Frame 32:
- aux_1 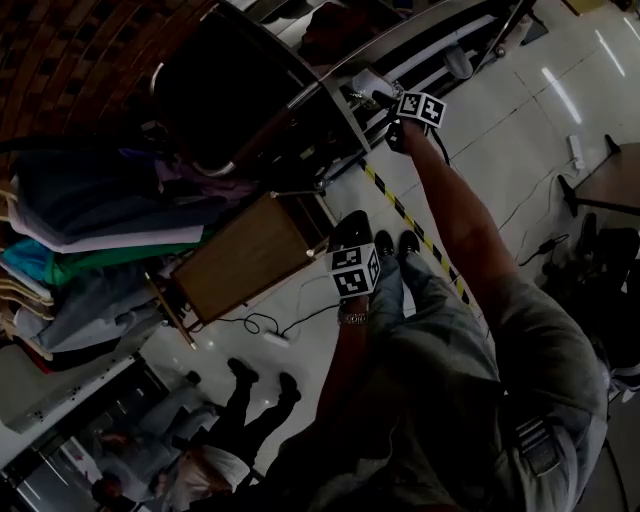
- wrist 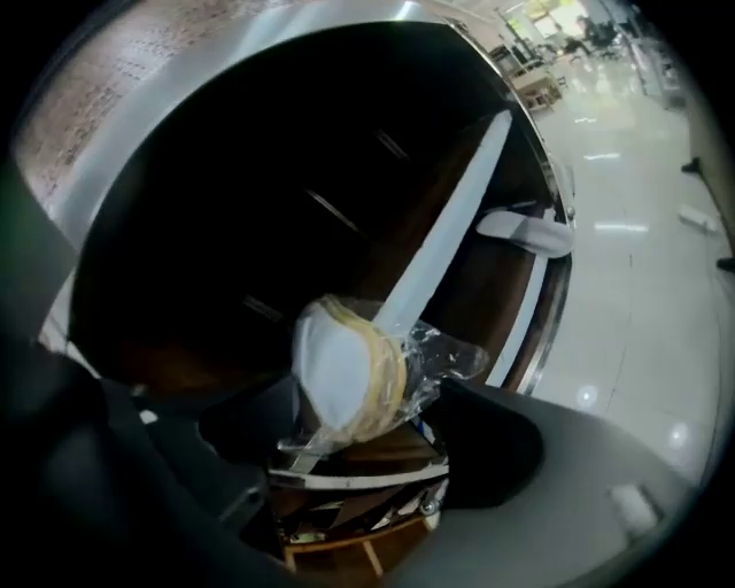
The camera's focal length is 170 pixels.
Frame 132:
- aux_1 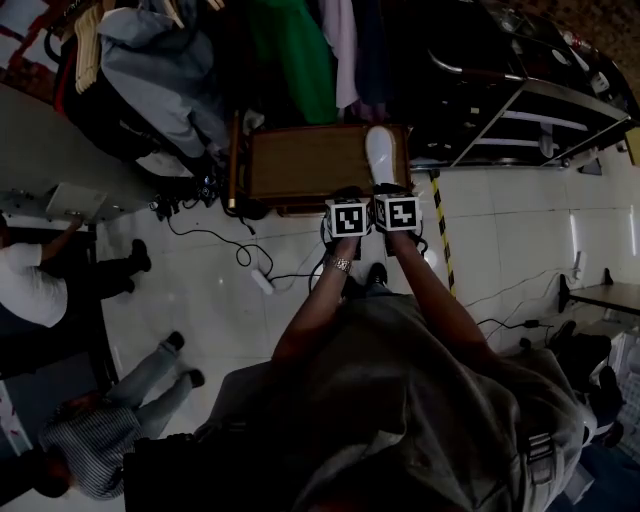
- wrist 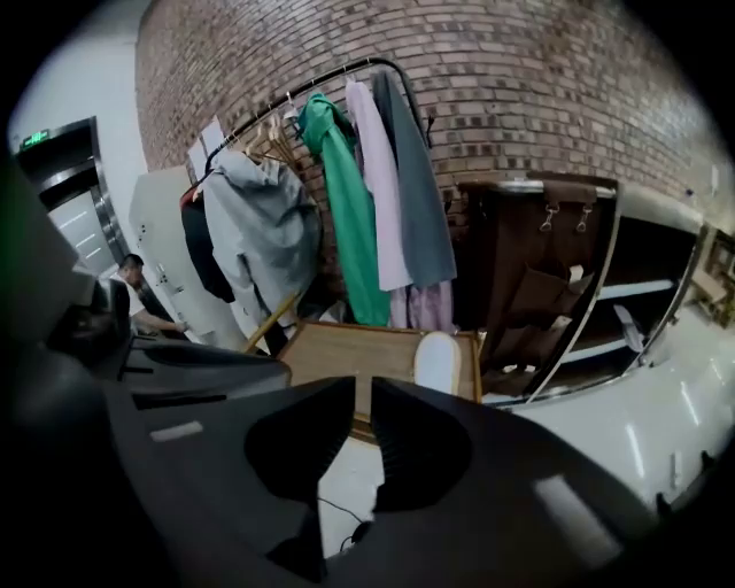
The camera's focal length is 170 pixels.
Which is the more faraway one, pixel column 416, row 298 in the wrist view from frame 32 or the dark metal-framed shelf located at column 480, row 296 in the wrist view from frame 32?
The dark metal-framed shelf located at column 480, row 296 in the wrist view from frame 32
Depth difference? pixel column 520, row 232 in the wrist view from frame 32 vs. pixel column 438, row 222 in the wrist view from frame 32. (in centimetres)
18.0 cm
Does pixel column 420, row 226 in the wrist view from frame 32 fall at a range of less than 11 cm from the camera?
No
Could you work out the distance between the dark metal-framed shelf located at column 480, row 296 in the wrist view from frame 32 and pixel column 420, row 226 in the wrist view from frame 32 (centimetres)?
30.8 cm
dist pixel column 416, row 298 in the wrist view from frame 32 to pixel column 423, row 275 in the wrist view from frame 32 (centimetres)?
2.5 cm
